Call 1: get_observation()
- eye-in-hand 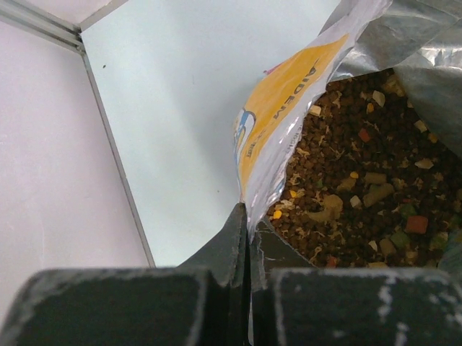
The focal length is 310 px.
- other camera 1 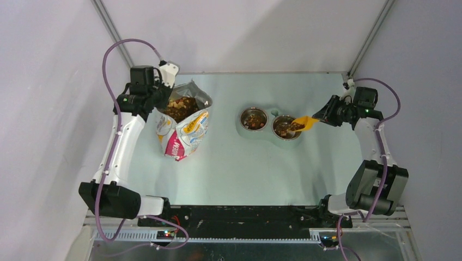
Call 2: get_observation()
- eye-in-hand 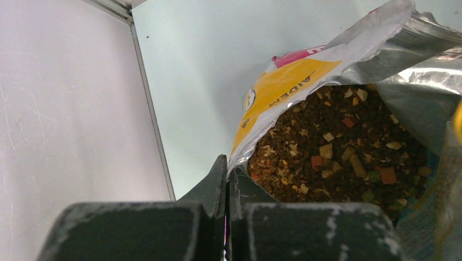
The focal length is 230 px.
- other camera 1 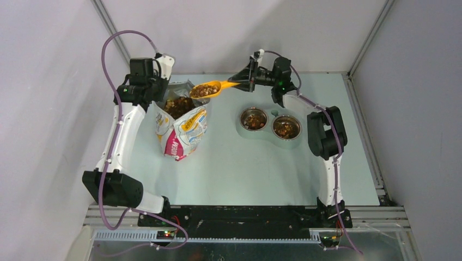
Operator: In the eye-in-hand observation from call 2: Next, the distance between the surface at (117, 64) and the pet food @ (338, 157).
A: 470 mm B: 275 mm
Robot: A: 470 mm
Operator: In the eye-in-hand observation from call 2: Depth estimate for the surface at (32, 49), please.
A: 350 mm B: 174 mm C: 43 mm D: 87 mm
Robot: A: 350 mm
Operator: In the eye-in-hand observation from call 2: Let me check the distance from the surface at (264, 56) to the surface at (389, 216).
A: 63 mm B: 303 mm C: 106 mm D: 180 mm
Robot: B: 303 mm
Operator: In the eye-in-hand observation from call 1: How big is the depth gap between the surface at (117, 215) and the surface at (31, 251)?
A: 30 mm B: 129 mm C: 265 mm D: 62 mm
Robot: B: 129 mm
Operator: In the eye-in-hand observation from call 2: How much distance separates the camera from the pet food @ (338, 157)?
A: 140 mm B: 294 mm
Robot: B: 294 mm
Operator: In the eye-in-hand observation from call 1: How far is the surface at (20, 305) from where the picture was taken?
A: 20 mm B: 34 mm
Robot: B: 34 mm
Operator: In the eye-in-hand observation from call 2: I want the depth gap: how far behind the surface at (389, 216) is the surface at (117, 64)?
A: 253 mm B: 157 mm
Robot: A: 253 mm
